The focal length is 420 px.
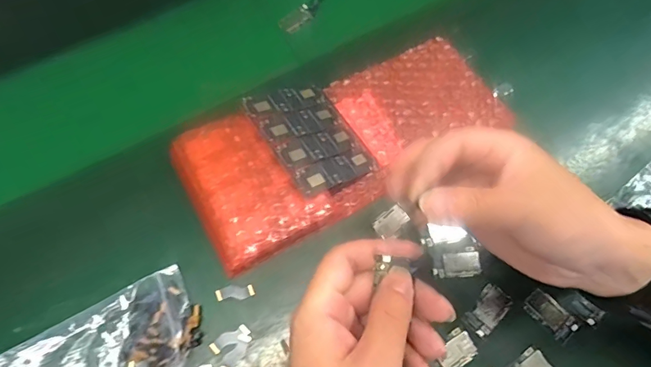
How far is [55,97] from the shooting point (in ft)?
3.631

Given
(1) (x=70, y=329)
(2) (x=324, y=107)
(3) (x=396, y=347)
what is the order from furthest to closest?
(2) (x=324, y=107), (1) (x=70, y=329), (3) (x=396, y=347)

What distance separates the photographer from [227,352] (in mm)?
298

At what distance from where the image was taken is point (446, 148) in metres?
0.217

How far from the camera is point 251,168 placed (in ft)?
1.056

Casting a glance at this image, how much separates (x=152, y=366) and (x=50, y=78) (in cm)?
106.9

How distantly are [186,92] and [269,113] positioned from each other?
0.957 metres

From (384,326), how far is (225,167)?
0.588 feet

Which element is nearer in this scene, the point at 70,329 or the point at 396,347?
the point at 396,347

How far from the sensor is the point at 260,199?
0.312m

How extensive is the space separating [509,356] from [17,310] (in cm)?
35.9

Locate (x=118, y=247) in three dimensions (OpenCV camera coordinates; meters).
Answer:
(-0.165, 0.051, 0.336)

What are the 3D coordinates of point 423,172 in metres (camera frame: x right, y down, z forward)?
(0.048, -0.005, 0.207)

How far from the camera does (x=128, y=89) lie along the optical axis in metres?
1.212

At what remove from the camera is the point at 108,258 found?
33.1cm

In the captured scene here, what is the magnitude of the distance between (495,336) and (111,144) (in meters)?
1.203

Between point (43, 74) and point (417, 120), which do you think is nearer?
point (417, 120)

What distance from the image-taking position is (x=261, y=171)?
0.321m

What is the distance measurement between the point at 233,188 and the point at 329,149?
8.3 cm

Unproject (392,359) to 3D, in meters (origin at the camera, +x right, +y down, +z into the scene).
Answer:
(0.031, 0.080, 0.192)

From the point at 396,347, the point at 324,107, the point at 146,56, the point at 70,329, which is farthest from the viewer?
the point at 146,56

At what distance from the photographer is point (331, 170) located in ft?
1.080

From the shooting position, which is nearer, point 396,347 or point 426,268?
point 396,347
